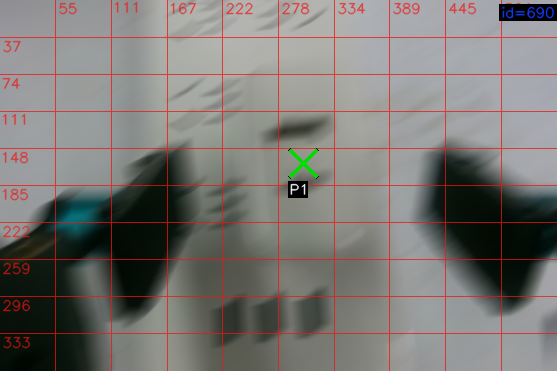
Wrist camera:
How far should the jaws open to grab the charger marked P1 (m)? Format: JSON {"answer_m": 0.042}
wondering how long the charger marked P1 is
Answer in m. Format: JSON {"answer_m": 0.077}
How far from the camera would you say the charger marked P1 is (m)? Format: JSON {"answer_m": 0.128}
